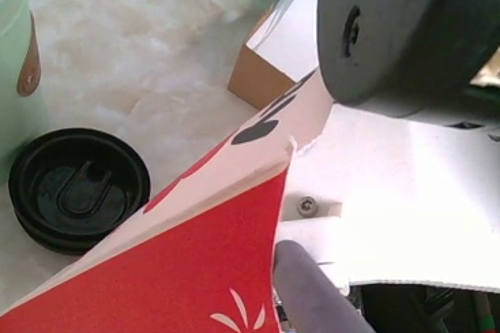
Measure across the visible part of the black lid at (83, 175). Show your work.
Real span ≈ 8.9 cm
Opposite edges: (23, 226), (123, 143)
Span in pixels = √((123 - 23)² + (226 - 143)²) = 130 px
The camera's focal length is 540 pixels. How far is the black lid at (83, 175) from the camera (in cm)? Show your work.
Distance = focal length × real span / span in pixels = 540 × 8.9 / 130 = 37.0 cm
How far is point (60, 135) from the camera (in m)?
0.37
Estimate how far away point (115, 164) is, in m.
0.38
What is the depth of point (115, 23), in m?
0.47
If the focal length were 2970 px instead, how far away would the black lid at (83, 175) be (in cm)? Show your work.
Distance = focal length × real span / span in pixels = 2970 × 8.9 / 130 = 203.3 cm
